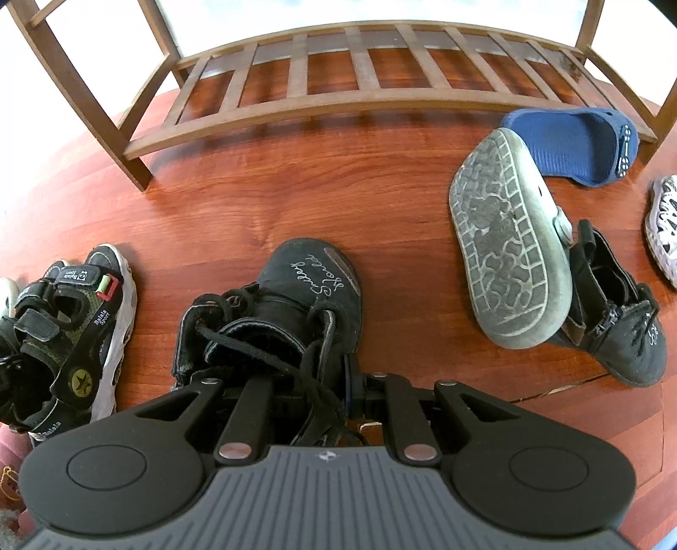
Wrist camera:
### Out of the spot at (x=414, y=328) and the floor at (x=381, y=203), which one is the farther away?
the floor at (x=381, y=203)

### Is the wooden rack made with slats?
Yes, it has slats.

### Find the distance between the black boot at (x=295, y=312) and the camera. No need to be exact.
13 cm

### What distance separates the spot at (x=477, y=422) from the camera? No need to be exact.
6 cm

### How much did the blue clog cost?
I can't tell the blue clog's price from the photo.

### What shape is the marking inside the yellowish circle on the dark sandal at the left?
A star

